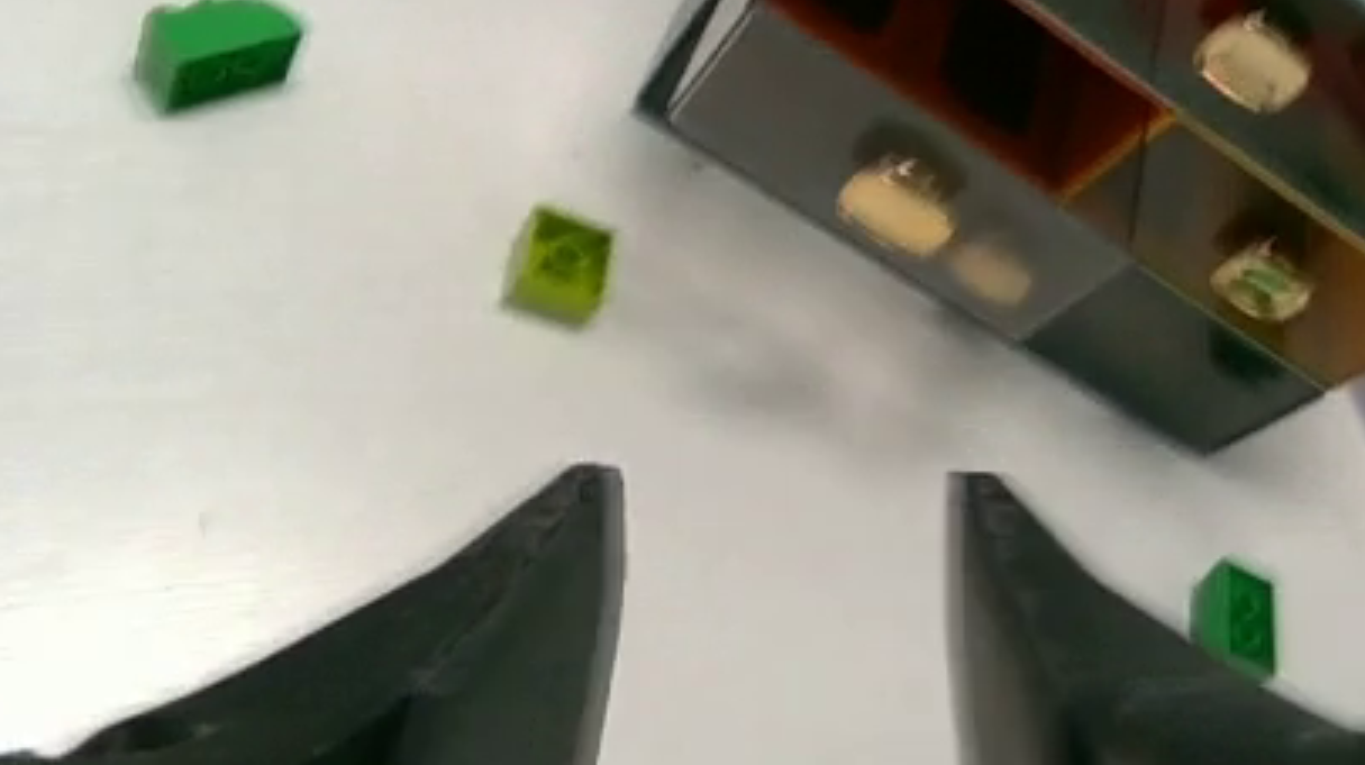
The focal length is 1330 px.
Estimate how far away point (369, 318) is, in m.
0.46
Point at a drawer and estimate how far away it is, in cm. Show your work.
Position in the image: (780, 102)
Edge pixels: (714, 59), (1068, 305)
Apparent span = sqrt((1068 - 714)^2 + (305 - 59)^2) = 431 px
Actual span ≈ 19.2 cm
Distance = focal length * actual span / apparent span = 1330 * 19.2 / 431 = 59.2 cm
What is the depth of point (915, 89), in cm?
52.9
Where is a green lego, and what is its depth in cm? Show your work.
Position in the image: (214, 48)
Edge pixels: (137, 67), (301, 26)
Apparent span = sqrt((301 - 137)^2 + (67 - 26)^2) = 169 px
Actual span ≈ 5.4 cm
Distance = focal length * actual span / apparent span = 1330 * 5.4 / 169 = 42.5 cm
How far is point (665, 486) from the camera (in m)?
0.49
